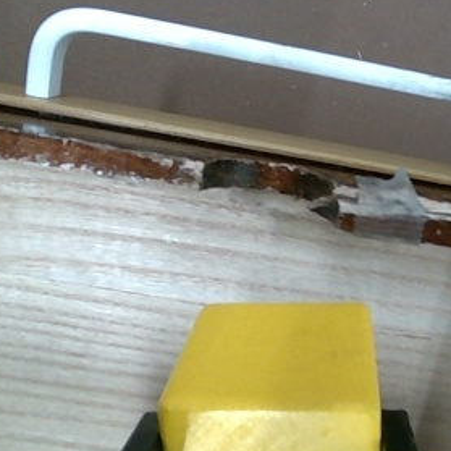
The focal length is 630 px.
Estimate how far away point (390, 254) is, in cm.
24.8
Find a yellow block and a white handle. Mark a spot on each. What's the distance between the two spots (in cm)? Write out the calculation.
Yellow block: at (270, 400), depth ≈ 14.0 cm
White handle: at (55, 33), depth ≈ 19.1 cm
Gap in the image plane ≈ 11.9 cm
Depth gap = 19.1 - 14.0 = 5.1 cm
Straight-line distance = √(gap in the image plane² + depth gap²) = √(11.9² + 5.1²) = 12.9 cm
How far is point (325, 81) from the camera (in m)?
0.347
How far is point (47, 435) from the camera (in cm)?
26.7
